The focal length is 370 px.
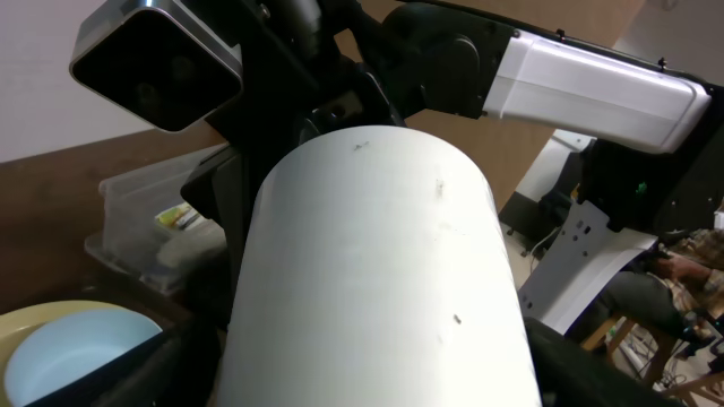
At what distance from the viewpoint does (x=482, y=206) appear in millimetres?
92

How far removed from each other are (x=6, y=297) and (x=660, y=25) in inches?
150.40

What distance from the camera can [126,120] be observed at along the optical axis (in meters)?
0.734

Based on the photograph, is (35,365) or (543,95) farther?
(35,365)

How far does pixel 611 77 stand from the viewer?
24.9 centimetres

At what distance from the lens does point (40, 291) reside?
40.9 cm

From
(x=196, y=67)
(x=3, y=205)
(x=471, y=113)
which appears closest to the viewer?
(x=196, y=67)

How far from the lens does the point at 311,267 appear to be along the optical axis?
0.233 feet

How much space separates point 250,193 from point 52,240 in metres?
0.492

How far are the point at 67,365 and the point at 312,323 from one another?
16.81 inches

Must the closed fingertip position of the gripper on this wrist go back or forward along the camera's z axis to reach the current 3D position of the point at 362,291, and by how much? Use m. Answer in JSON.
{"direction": "back", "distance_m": 0.029}

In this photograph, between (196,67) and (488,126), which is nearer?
(196,67)

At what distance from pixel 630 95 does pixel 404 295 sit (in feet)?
0.920

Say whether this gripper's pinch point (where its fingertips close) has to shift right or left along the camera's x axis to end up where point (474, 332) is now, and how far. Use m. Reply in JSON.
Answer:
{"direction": "right", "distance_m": 0.021}

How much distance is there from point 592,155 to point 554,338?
13.48 inches

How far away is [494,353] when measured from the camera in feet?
0.215

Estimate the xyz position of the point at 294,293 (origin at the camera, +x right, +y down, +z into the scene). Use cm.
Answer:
(-1.3, 1.7, 6.9)

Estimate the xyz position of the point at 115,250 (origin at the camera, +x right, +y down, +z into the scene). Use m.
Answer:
(-0.336, 0.063, 0.492)

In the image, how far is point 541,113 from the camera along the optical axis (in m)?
0.252

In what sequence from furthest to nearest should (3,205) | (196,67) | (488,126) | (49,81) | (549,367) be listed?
1. (488,126)
2. (49,81)
3. (3,205)
4. (196,67)
5. (549,367)

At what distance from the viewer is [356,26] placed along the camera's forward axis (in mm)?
205

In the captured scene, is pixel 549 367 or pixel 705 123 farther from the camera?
pixel 705 123

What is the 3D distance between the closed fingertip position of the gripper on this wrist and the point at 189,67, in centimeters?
10.3

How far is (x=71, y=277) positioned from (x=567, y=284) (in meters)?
0.561

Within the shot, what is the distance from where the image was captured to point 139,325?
378 mm

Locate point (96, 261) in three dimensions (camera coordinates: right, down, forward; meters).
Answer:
(-0.348, 0.075, 0.472)

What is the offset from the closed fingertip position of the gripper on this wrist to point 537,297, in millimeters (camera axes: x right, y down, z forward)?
(187, 67, 298)
